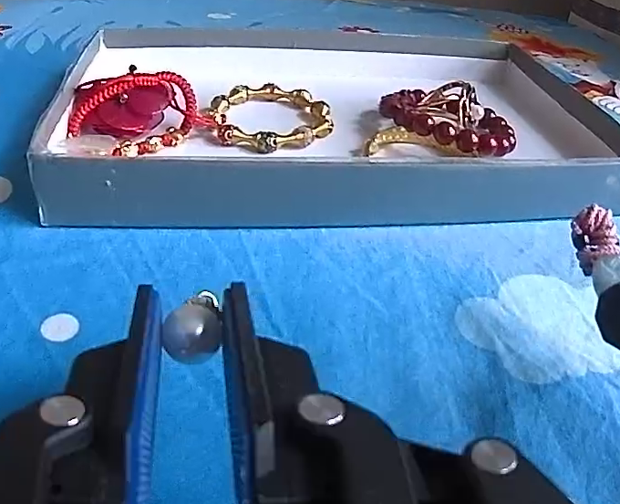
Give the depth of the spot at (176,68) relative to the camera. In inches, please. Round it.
13 in
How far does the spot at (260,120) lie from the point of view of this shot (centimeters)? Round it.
30 cm
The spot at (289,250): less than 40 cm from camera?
yes
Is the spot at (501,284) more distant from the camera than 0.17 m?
yes
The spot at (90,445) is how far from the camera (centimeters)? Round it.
7 cm
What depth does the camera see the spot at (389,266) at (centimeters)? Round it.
22 cm
